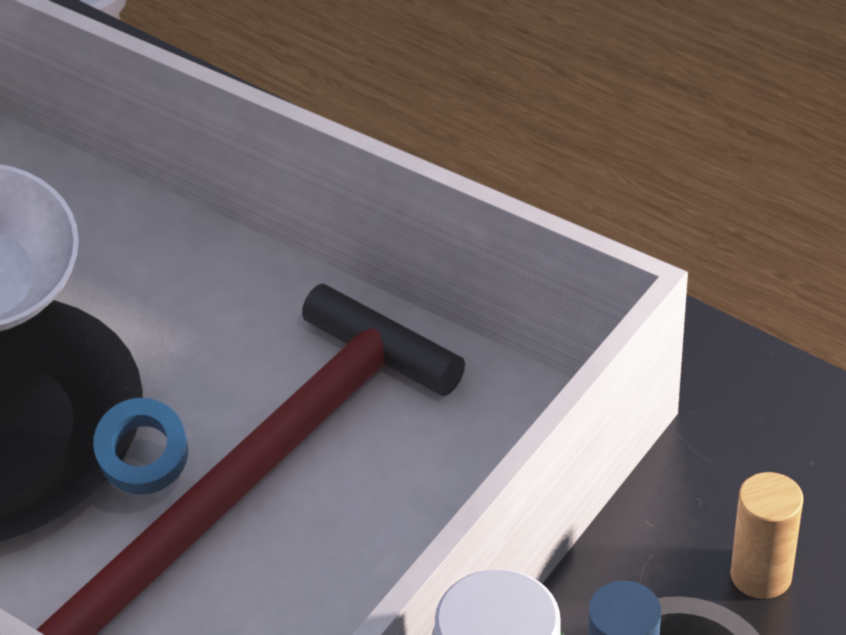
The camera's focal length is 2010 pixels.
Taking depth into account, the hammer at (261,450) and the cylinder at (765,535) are 0.30m apart.
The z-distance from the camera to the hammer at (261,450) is 1.18m.
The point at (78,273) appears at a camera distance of 1.33m.
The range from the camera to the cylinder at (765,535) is 1.08m.
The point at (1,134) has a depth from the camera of 1.43m.
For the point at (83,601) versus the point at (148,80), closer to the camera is the point at (83,601).
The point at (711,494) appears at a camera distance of 1.18m.
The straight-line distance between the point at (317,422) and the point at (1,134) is 0.38m.
